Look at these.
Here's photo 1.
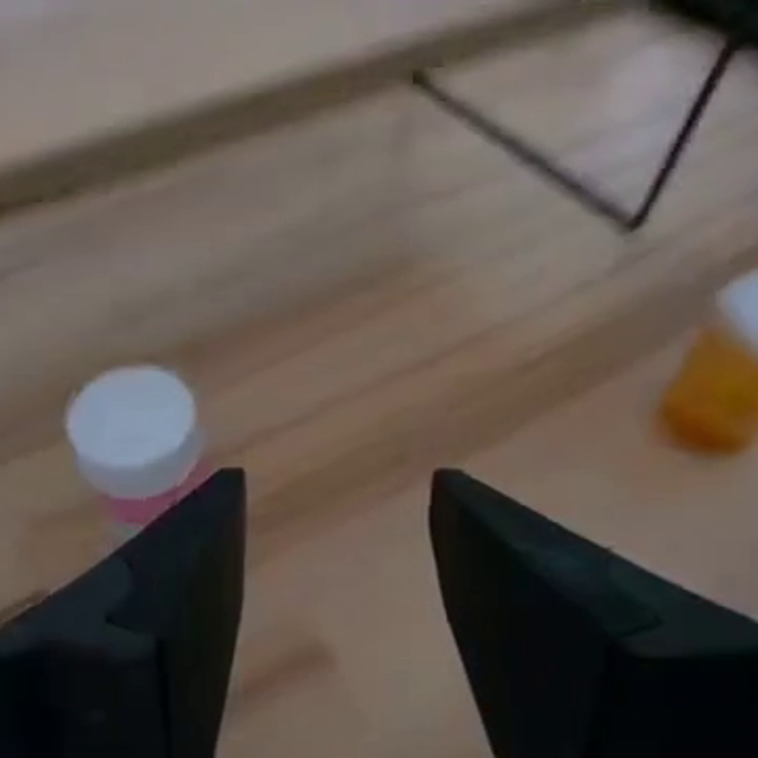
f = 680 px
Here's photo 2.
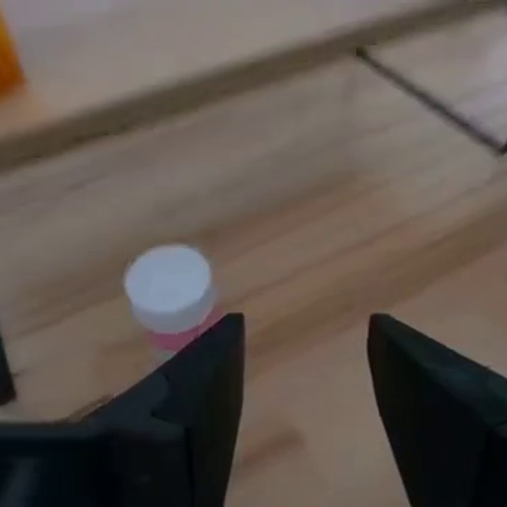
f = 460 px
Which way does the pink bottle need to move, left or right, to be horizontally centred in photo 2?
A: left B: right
B
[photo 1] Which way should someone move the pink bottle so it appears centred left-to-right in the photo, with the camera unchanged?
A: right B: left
A
